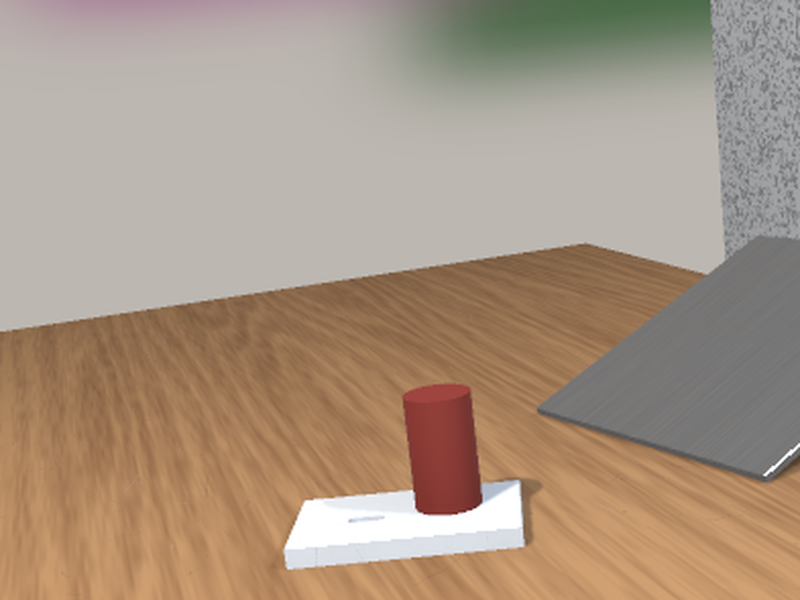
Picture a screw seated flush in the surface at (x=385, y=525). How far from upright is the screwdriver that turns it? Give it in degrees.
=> 1 degree.
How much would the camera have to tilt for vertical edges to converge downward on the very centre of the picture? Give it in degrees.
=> 80 degrees.
